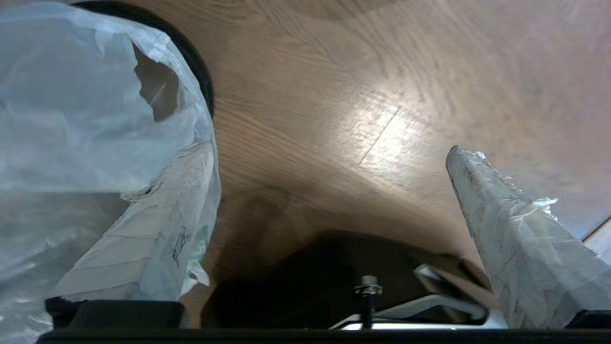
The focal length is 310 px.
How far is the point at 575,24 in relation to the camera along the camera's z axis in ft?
1.77

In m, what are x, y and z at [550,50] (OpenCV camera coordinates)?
(0.444, -0.222, 0.558)

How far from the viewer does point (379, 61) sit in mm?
487

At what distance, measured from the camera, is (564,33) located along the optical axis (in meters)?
0.55

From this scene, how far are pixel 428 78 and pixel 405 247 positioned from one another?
1.266 feet

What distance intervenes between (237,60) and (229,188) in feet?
0.69

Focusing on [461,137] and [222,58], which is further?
[461,137]

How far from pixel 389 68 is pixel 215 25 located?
271mm

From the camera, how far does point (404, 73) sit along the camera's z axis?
510 millimetres

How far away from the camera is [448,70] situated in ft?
1.74

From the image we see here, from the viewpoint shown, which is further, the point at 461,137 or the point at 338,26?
the point at 461,137

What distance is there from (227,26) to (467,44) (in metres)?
0.39

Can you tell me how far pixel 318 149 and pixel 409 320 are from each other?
0.31 metres

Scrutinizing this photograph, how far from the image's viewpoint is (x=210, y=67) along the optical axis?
43.0 centimetres

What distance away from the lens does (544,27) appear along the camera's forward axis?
0.53 metres

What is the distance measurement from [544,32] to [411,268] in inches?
19.21

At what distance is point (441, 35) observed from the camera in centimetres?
49.1

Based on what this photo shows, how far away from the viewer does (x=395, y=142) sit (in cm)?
57.8

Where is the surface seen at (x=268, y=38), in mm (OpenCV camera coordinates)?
(-52, -185, 426)

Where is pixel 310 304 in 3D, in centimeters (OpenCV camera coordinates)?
(0.7, 20.4, 47.9)
